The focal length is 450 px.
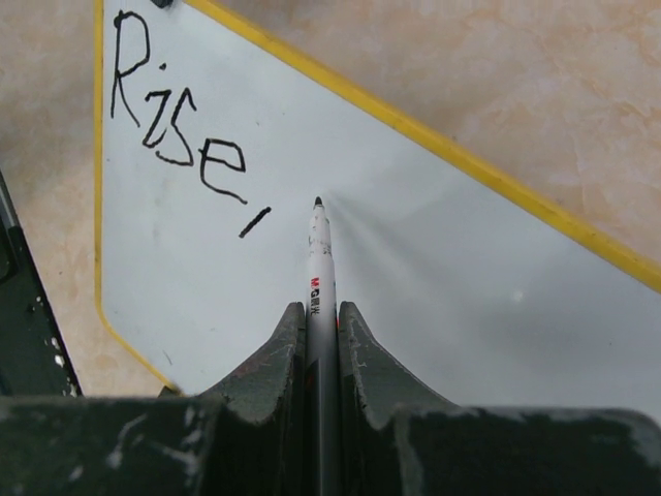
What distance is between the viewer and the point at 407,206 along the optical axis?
17.1cm

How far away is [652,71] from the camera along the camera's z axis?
14.46 inches

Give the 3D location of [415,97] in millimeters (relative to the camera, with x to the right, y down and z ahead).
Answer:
(77, -135, 400)

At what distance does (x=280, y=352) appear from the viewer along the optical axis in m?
0.098

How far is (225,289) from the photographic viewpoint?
25.4 cm

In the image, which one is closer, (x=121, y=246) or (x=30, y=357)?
(x=121, y=246)

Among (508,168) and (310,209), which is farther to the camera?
(508,168)

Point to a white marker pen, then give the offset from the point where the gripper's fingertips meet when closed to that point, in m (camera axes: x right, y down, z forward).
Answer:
(319, 253), offset (-0.003, -0.019, 0.008)

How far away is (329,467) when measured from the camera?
8.8 cm

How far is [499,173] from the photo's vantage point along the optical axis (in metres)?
0.152

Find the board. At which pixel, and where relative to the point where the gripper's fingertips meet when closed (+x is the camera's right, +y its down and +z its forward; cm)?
(460, 280), offset (5.1, -0.9, 2.2)

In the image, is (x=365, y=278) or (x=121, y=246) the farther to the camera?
(x=121, y=246)

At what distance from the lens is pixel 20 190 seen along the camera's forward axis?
454mm

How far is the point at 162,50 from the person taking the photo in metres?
0.210

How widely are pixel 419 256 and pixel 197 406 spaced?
0.486 feet

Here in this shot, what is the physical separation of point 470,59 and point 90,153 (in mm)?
376

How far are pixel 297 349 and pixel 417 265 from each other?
0.293 feet

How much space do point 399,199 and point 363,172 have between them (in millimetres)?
18

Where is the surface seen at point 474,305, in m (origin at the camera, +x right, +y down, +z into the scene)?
(0.056, 0.022, 0.172)
